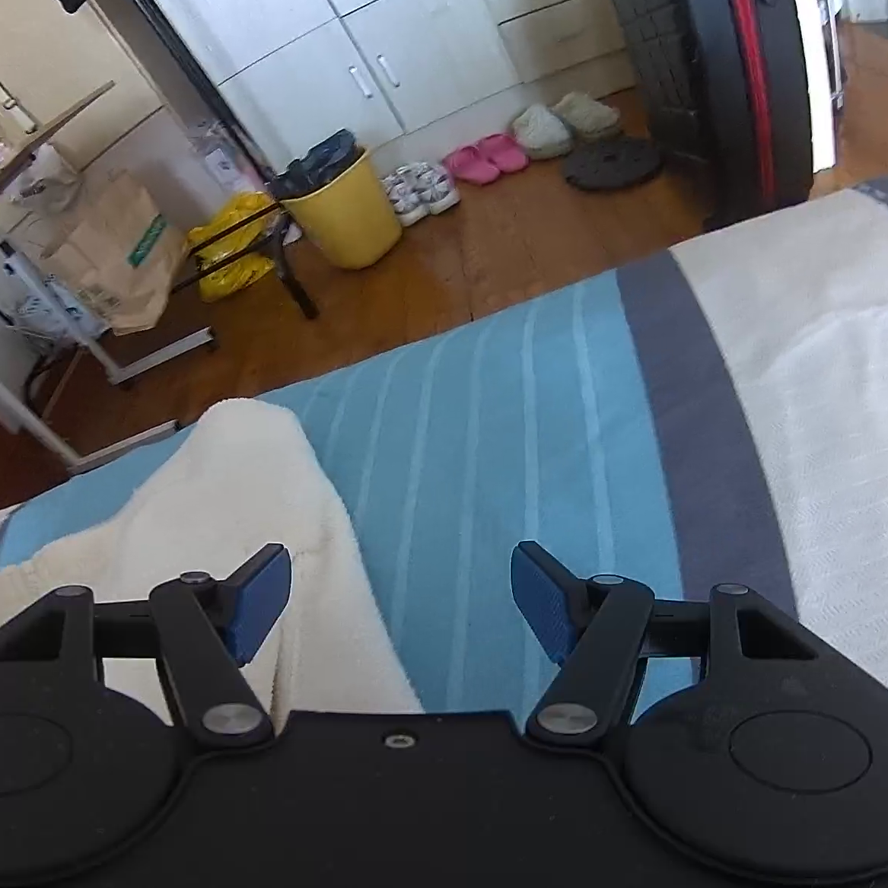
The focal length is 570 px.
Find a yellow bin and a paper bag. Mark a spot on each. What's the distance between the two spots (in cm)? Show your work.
Yellow bin: pixel (348, 220), depth ≈ 114.9 cm
Paper bag: pixel (120, 254), depth ≈ 116.8 cm
Gap in the image plane ≈ 54.4 cm
Depth gap = 116.8 − 114.9 = 1.9 cm
Straight-line distance = √(gap in the image plane² + depth gap²) = √(54.4² + 1.9²) = 54.4 cm
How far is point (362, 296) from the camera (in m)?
1.177
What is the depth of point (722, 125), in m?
0.653
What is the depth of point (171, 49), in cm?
110.2
